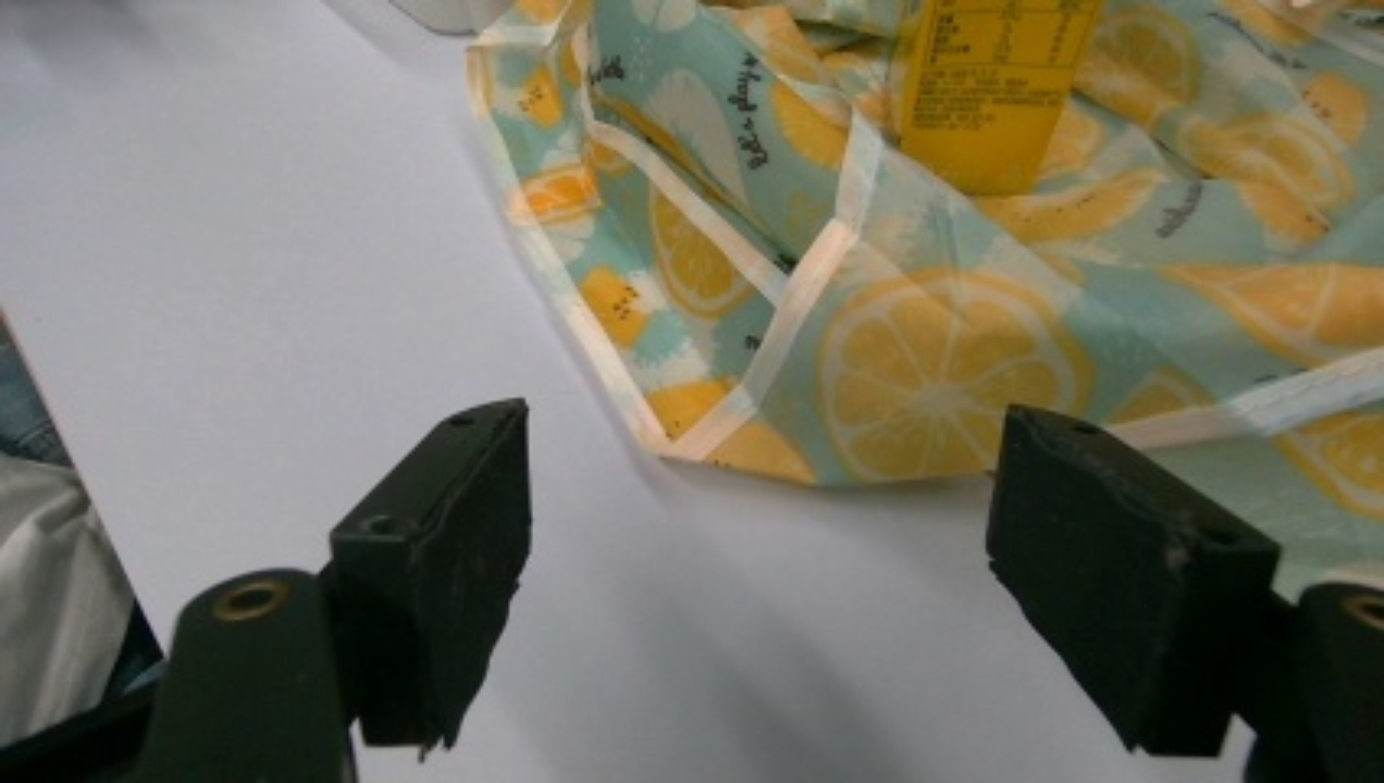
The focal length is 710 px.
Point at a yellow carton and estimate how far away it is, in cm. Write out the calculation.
Position in the image: (997, 47)
Endpoints: (910, 59), (1063, 106)
Size in the image = √((1063 − 910)² + (106 − 59)²) = 160 px
Physical size ≈ 4.3 cm
Distance from the camera = focal length × physical size ÷ size in the image = 710 × 4.3 ÷ 160 = 19.1 cm
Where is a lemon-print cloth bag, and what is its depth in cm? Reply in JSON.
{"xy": [820, 308], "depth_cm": 14.1}
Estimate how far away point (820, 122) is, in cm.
14.9
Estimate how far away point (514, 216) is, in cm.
21.0
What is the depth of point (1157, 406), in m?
0.121
